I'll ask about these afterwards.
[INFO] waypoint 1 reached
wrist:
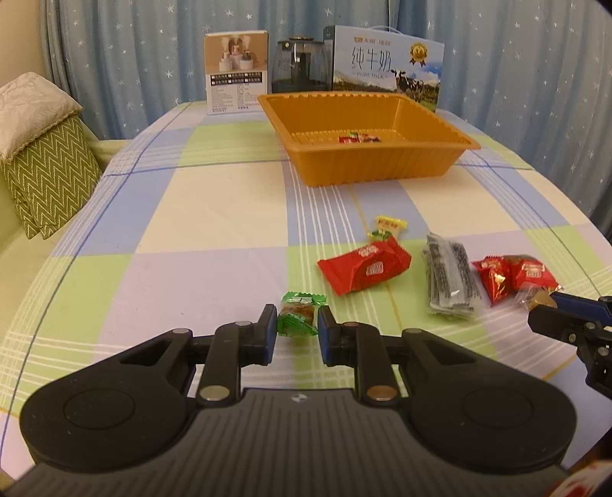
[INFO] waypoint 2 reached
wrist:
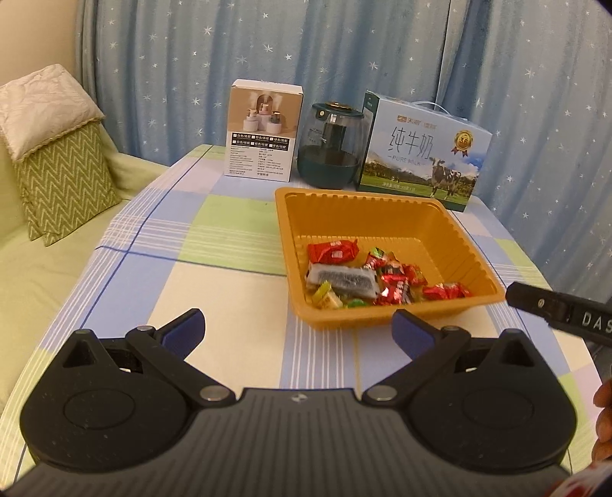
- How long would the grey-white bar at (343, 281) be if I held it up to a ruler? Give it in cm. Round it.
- 9 centimetres
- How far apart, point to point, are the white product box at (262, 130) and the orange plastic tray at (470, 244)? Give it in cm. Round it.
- 41 centimetres
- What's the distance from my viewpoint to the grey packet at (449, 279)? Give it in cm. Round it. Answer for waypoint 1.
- 20 centimetres
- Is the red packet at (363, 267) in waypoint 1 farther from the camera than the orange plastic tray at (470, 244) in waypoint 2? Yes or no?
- No
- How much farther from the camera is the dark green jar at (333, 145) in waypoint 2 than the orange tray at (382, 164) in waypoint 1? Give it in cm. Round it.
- 19 centimetres
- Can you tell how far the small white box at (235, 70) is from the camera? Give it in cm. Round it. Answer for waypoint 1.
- 51 centimetres
